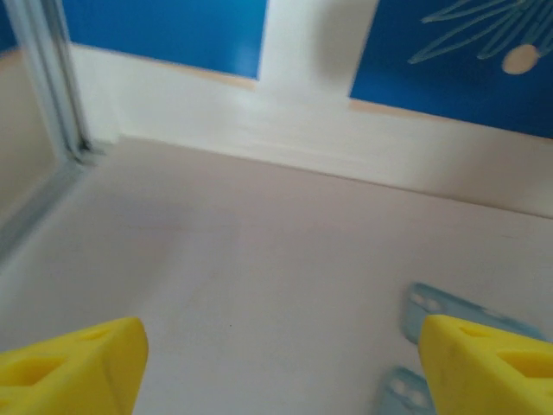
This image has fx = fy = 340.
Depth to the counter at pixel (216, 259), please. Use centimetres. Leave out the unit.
38.1
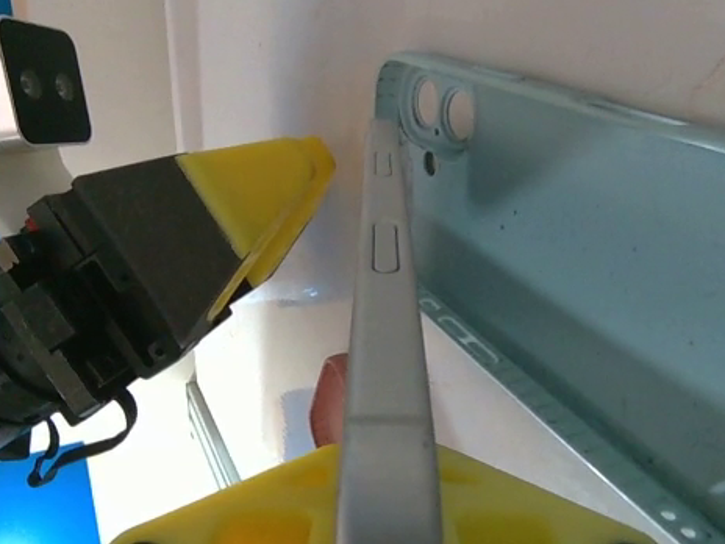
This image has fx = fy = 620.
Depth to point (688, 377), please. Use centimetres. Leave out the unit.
11.8
